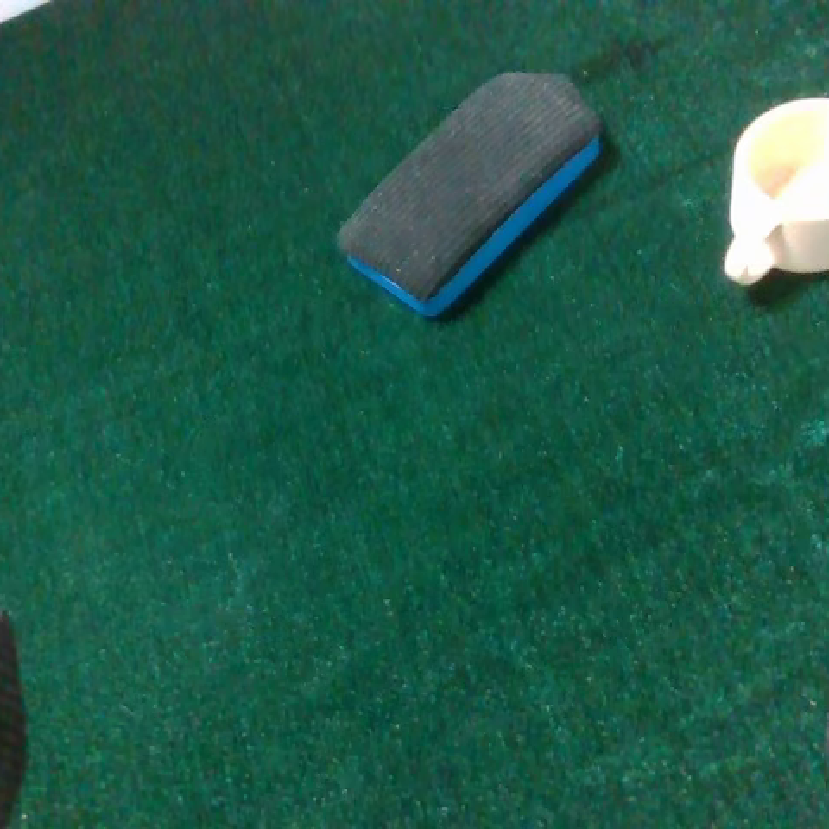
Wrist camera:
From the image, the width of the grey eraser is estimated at 5.7 cm.
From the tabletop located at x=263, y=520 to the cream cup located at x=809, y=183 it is 23.7 cm.
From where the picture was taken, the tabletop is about 38.1 cm away.
